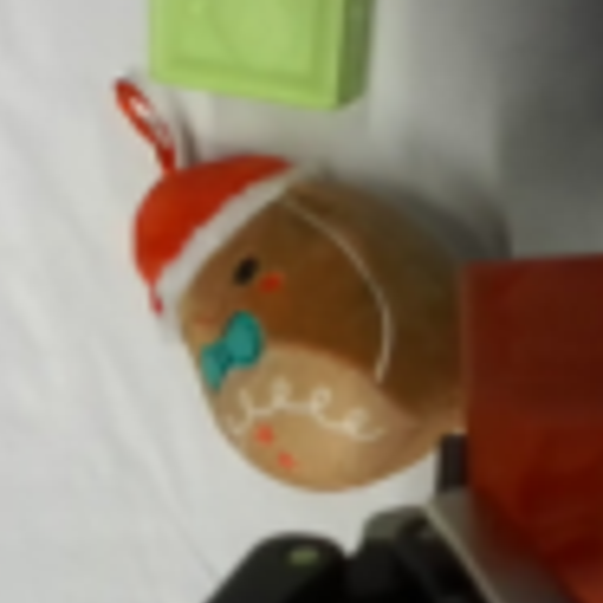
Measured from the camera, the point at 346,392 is 21.8 cm away.
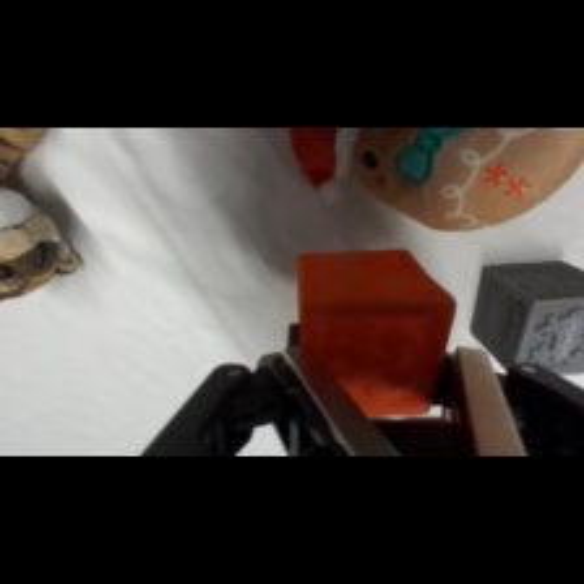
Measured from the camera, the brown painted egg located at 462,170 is 11.8 cm away.
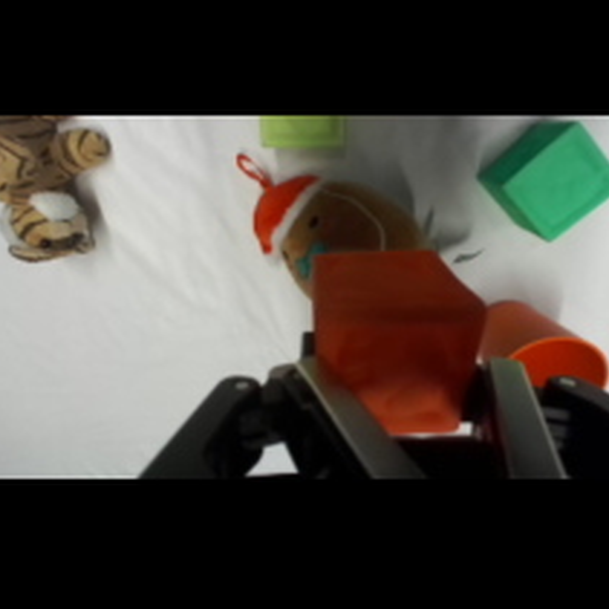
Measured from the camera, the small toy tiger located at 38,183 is 27.2 cm away.
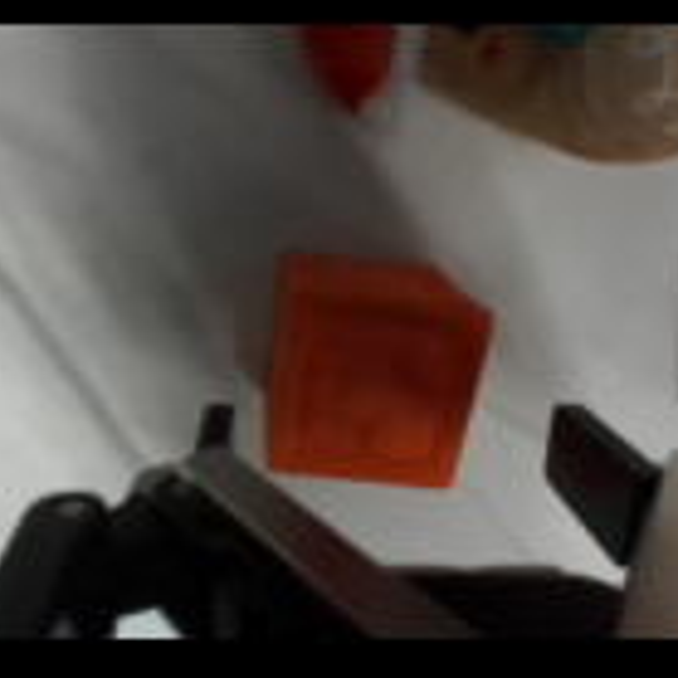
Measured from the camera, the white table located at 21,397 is 20.5 cm away.
